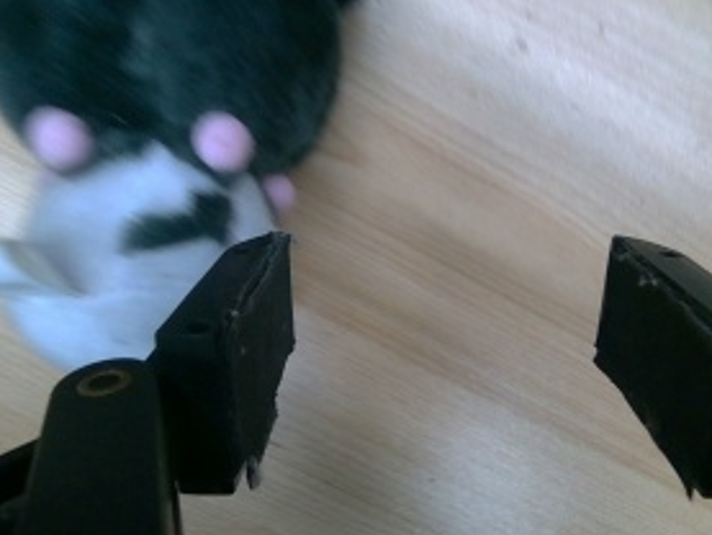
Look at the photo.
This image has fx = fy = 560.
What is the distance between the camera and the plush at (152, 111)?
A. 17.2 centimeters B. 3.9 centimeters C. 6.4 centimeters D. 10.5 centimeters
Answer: D
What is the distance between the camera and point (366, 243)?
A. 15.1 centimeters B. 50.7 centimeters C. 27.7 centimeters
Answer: A
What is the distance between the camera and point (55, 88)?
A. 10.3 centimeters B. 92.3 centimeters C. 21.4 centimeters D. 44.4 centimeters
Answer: A
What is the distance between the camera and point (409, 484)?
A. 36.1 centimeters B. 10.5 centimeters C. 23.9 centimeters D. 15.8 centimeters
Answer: D
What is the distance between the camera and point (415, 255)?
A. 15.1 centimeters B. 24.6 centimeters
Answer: A
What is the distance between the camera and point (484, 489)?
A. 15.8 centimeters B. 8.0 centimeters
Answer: A
